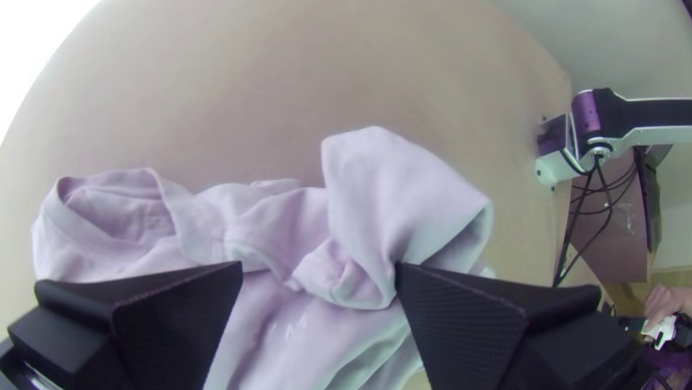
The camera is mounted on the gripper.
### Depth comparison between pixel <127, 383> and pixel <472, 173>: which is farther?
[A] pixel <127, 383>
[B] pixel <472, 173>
B

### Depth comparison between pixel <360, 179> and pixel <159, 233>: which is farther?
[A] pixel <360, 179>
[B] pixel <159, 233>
B

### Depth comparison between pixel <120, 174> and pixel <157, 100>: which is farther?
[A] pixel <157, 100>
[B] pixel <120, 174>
A

